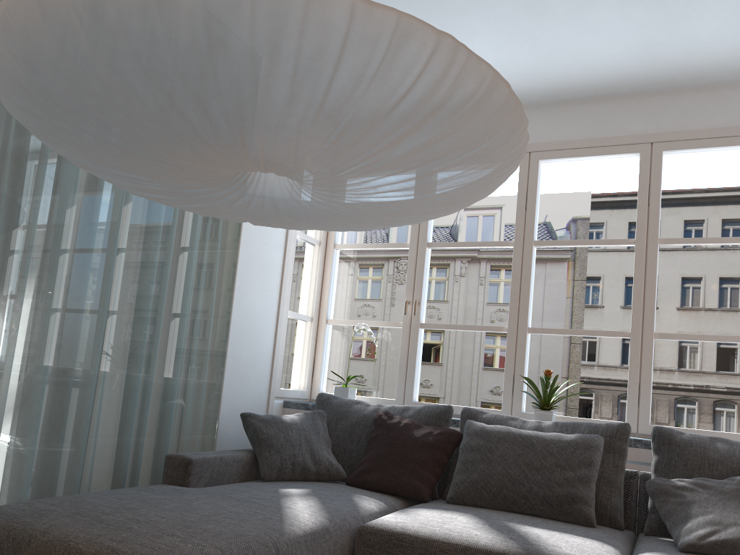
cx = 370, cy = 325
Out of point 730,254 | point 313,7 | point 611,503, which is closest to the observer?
point 313,7

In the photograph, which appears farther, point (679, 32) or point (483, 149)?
point (679, 32)

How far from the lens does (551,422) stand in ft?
10.3

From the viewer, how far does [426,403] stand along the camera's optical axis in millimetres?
4006

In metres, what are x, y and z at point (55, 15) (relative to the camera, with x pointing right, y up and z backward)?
(-0.61, 0.60, -1.25)

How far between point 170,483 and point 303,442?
710 mm

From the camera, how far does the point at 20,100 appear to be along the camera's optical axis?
1.54m

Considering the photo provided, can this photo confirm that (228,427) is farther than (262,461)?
Yes

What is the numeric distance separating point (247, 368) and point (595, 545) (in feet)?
7.04

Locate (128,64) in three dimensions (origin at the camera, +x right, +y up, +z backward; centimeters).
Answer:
(-49, 53, -129)

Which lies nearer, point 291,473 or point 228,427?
point 291,473

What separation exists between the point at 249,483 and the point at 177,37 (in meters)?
2.22

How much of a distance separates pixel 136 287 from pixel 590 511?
224cm

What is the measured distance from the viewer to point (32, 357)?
8.15ft

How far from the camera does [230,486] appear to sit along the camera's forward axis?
284cm

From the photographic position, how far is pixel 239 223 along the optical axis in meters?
3.61

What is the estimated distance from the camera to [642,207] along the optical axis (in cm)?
362

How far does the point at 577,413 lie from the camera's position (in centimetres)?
5580

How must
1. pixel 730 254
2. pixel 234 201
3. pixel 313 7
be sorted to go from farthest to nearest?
1. pixel 730 254
2. pixel 234 201
3. pixel 313 7

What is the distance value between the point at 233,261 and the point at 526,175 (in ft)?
6.06

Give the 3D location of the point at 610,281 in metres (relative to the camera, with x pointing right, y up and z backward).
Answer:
(21.35, 3.92, -56.77)

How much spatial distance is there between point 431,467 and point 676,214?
57902 mm

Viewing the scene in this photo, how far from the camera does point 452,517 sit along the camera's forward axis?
2.59 metres
